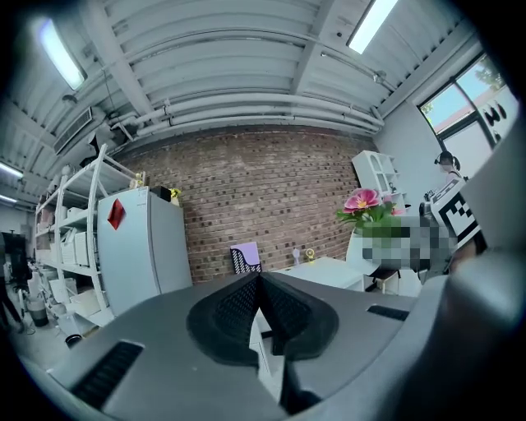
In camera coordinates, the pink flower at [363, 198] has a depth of 6.8 inches.
